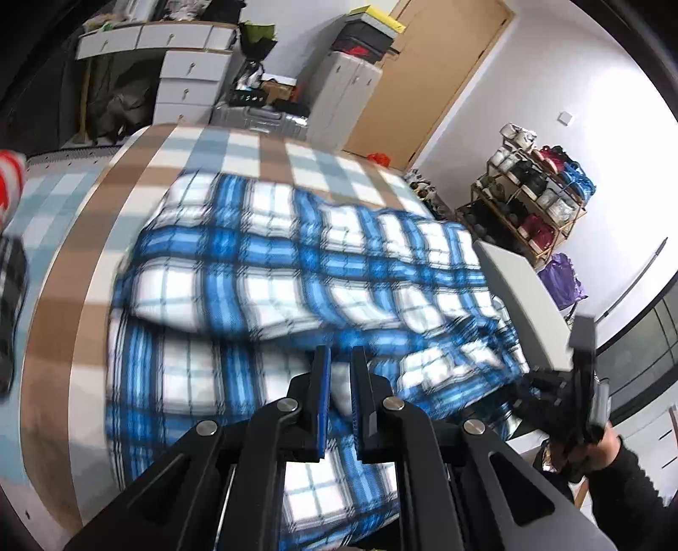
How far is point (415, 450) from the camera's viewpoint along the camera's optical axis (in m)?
0.05

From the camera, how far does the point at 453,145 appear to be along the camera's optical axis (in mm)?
1846

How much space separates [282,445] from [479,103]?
2491 millimetres

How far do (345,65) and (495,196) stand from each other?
3.787 feet

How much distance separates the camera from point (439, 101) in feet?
5.21

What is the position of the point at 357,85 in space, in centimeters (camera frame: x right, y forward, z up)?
(9.2, 103.4, 103.2)

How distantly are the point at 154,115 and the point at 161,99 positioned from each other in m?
0.09

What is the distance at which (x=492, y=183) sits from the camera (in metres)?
1.38

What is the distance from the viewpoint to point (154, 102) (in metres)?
0.76

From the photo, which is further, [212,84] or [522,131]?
[522,131]

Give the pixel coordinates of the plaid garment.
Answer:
(297,271)

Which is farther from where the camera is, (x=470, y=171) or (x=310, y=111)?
(x=470, y=171)

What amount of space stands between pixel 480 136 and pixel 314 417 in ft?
7.49

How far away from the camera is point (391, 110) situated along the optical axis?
161.3 cm

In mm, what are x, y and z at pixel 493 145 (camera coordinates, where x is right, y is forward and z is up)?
(1176, 1520, 1098)

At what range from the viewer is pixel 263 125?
0.93 metres

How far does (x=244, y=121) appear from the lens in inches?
34.51

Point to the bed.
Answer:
(76,237)

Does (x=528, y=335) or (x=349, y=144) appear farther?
(x=349, y=144)
